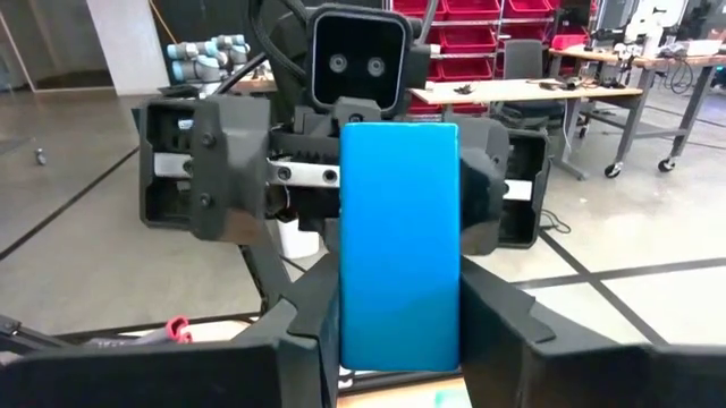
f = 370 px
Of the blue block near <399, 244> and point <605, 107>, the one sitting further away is point <605, 107>.
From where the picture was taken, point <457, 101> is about 9.1 ft away.
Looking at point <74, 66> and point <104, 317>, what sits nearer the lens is point <104, 317>.
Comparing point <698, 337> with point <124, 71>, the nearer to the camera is point <698, 337>.
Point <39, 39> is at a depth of 17.3 ft.
